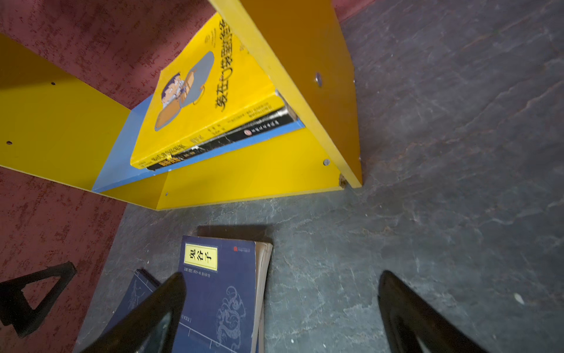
> From where the camera sits, is the navy book located at (218, 262) farther or closer than the yellow cover located at (216, 91)? Answer in JSON.
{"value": "farther"}
> Down or up in the picture: which way must the yellow cover located at (216, 91) go to end up at the navy book located at (218, 262)? Answer in JSON.
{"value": "down"}
> What's the horizontal direction, as seen in this image, that the yellow cover located at (216, 91) should be moved to line up with the gripper? Answer in JSON.
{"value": "right"}
> Is the end effector offset to the right relative to the navy book located at (218, 262)? Answer in JSON.
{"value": true}
